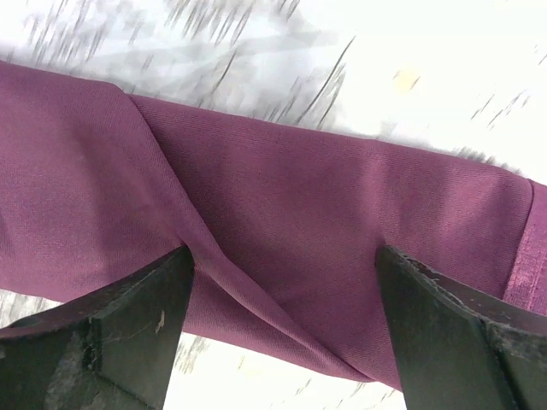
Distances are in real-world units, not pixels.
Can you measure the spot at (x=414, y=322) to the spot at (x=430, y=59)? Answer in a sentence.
Going straight from the spot at (x=414, y=322) to the spot at (x=430, y=59) covers 94 mm.
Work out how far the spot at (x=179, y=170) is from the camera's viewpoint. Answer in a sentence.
Looking through the camera, the spot at (x=179, y=170) is about 142 mm away.
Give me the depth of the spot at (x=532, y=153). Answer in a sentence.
The spot at (x=532, y=153) appears at a camera distance of 141 mm.
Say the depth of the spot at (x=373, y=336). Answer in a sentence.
Measured from the camera, the spot at (x=373, y=336) is 148 mm away.
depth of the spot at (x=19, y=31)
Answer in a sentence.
The spot at (x=19, y=31) has a depth from the camera of 138 mm.
